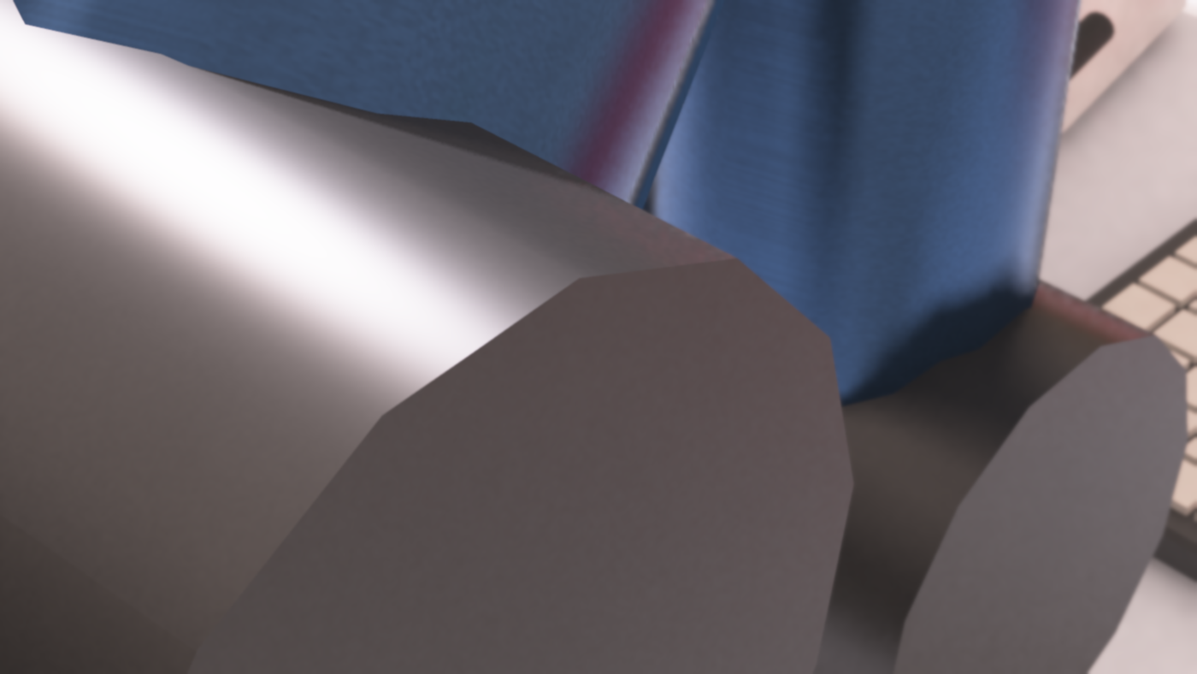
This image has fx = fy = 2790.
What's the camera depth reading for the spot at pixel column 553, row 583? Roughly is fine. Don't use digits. twenty-six centimetres
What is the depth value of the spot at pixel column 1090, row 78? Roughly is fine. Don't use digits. ninety-six centimetres
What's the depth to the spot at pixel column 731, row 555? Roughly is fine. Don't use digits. twenty-eight centimetres
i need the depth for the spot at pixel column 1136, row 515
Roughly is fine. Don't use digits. fifty-nine centimetres
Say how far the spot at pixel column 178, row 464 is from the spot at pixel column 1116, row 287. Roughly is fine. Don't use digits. sixty-eight centimetres
